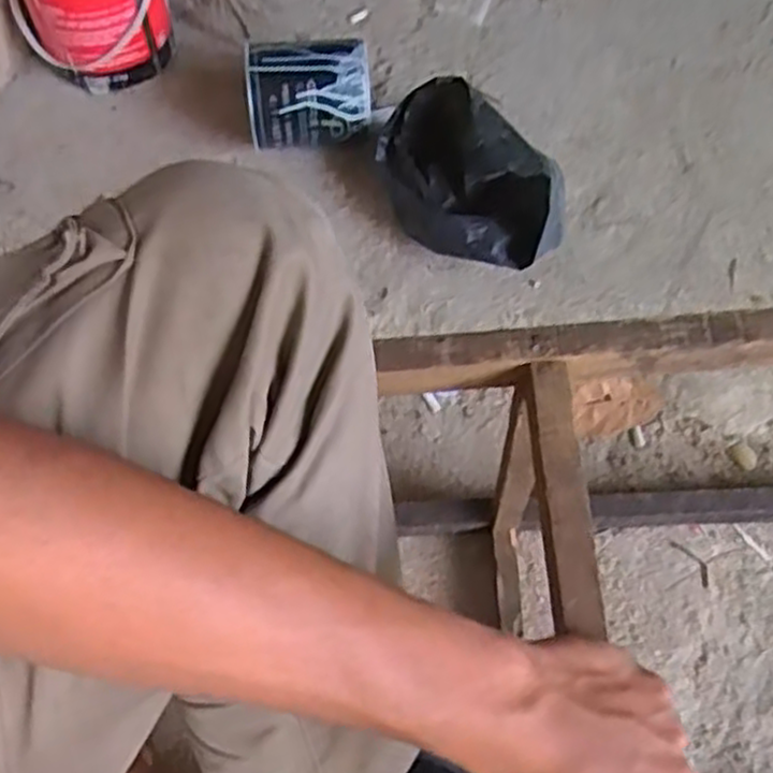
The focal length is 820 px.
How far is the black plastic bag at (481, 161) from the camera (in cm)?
83.4
